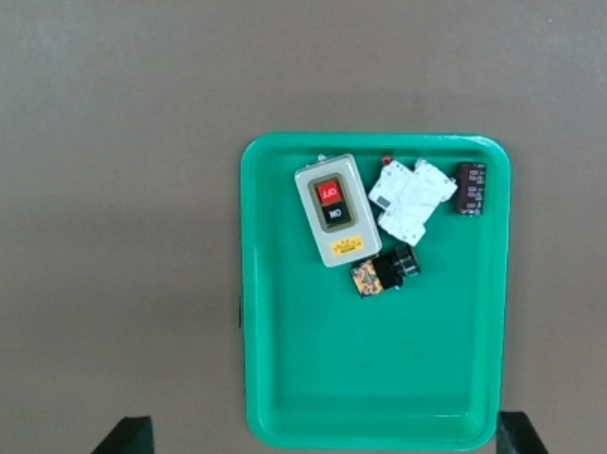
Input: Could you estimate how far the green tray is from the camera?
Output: Approx. 62.1 cm
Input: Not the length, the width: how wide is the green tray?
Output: Approx. 26.4 cm
